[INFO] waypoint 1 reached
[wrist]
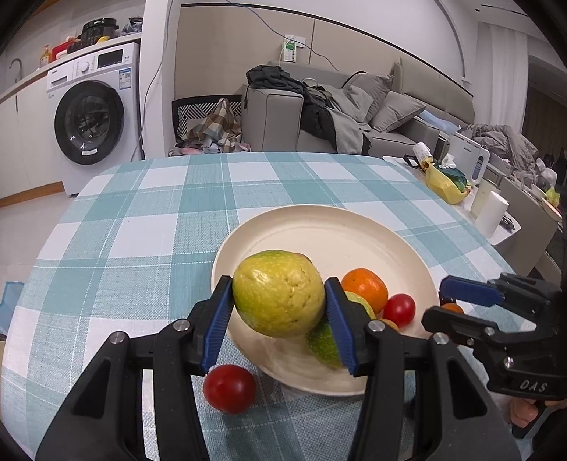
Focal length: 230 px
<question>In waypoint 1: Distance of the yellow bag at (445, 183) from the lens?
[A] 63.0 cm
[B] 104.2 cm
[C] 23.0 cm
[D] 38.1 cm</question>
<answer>[A] 63.0 cm</answer>
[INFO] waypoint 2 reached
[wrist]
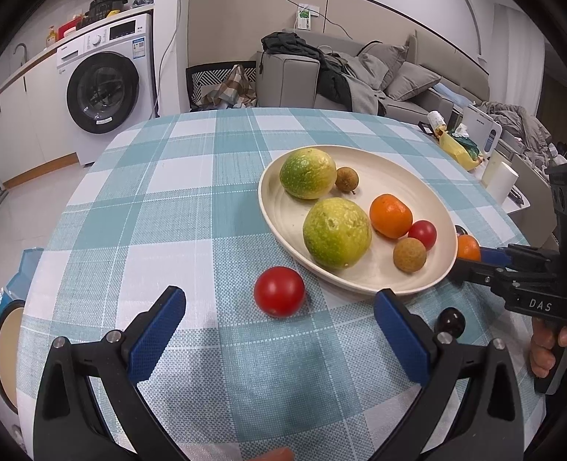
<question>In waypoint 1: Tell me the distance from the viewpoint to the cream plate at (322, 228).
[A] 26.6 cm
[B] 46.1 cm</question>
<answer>[A] 26.6 cm</answer>
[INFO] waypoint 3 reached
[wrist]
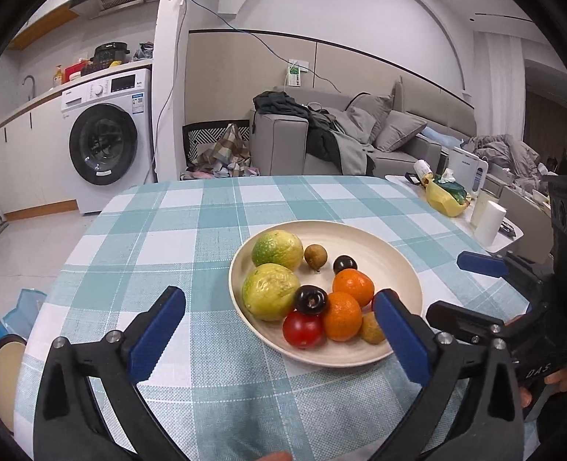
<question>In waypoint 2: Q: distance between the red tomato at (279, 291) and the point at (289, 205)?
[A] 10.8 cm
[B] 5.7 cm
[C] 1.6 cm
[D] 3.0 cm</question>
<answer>[A] 10.8 cm</answer>
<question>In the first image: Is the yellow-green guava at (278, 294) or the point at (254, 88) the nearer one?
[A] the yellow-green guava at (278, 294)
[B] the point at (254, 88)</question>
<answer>[A] the yellow-green guava at (278, 294)</answer>
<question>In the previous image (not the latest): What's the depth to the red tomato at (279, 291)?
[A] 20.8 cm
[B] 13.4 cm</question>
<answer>[B] 13.4 cm</answer>
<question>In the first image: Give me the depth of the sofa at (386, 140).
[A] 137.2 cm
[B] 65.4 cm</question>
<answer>[A] 137.2 cm</answer>
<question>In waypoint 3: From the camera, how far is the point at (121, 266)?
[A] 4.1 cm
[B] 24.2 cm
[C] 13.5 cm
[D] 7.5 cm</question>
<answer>[B] 24.2 cm</answer>
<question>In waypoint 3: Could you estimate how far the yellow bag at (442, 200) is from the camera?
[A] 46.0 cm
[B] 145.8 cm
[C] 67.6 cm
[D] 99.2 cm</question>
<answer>[C] 67.6 cm</answer>
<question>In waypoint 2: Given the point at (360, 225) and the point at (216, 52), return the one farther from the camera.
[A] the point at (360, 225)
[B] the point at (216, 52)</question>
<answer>[B] the point at (216, 52)</answer>
